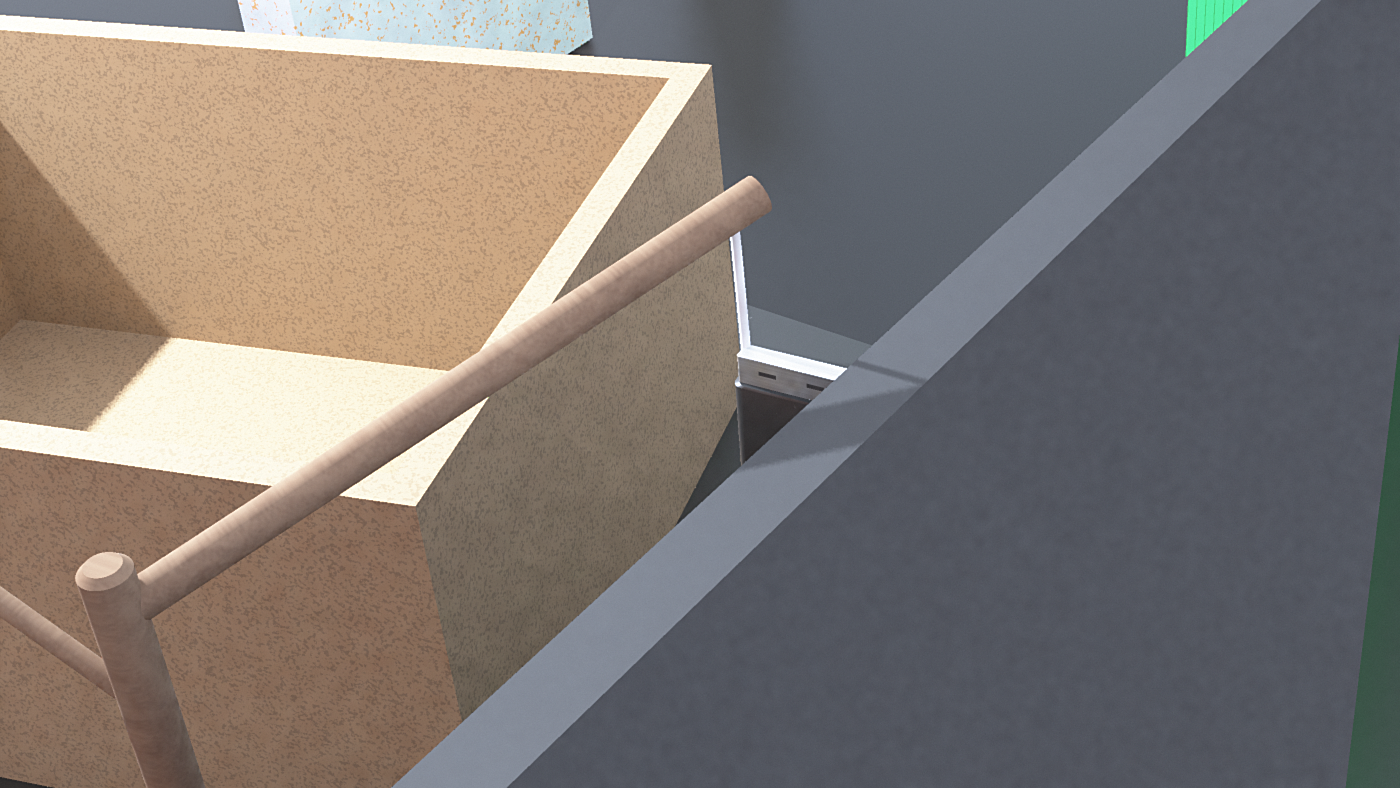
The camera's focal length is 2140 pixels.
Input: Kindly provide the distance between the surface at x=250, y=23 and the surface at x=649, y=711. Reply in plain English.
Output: Just about 2.143 m.
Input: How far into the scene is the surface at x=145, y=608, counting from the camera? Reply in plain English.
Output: Close to 0.482 m.
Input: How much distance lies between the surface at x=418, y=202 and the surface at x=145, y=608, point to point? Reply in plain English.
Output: Approximately 0.508 m.
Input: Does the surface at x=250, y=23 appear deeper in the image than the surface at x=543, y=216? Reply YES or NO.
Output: YES.
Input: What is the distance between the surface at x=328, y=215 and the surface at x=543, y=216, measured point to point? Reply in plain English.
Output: Somewhere around 0.110 m.
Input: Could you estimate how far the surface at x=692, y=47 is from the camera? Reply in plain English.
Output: About 2.839 m.
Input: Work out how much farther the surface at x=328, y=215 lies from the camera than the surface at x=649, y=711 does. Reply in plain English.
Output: Around 0.533 m, I think.
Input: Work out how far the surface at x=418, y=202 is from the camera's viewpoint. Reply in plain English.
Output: Around 0.972 m.
